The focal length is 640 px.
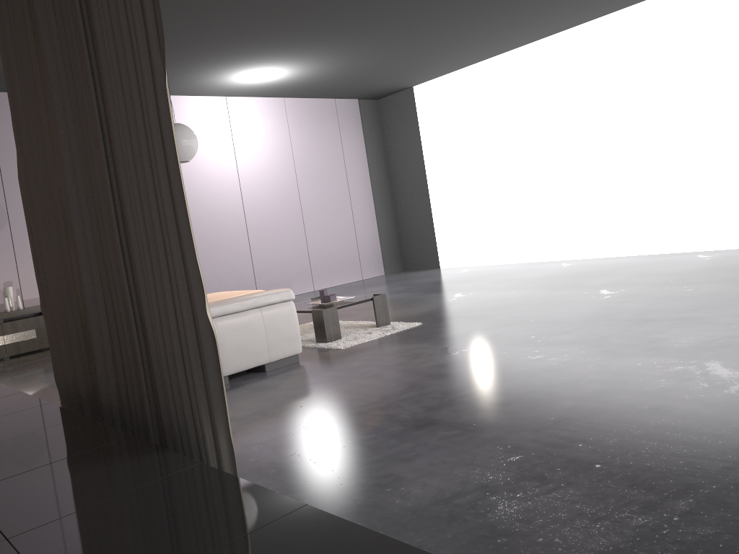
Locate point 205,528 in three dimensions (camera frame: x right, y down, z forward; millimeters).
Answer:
(-356, 614, 1387)

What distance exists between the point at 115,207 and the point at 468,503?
66.2 inches

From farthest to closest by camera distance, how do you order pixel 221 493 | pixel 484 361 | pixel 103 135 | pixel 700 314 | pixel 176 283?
pixel 700 314 > pixel 484 361 > pixel 103 135 > pixel 176 283 > pixel 221 493

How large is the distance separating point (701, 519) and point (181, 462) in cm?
142

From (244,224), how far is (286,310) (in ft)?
16.0

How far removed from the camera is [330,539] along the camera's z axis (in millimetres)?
1250

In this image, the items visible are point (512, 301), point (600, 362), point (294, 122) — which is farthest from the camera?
point (294, 122)

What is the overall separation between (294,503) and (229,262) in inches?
304

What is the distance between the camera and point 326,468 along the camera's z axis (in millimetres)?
2442

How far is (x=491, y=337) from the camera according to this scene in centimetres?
440

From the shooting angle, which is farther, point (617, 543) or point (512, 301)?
point (512, 301)

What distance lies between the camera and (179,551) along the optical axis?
4.26ft

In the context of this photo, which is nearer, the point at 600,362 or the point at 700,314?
the point at 600,362

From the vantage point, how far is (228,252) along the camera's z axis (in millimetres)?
8940

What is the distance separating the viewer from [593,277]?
6.62m

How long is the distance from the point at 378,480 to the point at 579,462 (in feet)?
2.26

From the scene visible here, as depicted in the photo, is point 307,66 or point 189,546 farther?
point 307,66

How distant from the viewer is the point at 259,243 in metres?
9.28

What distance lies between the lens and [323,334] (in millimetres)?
5090

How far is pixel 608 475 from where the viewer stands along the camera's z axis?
6.61 feet

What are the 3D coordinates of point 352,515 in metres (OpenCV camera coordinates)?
(-0.05, 0.85, 2.01)

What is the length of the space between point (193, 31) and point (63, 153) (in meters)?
3.78

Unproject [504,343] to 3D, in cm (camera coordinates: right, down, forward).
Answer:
(88, 63, 416)
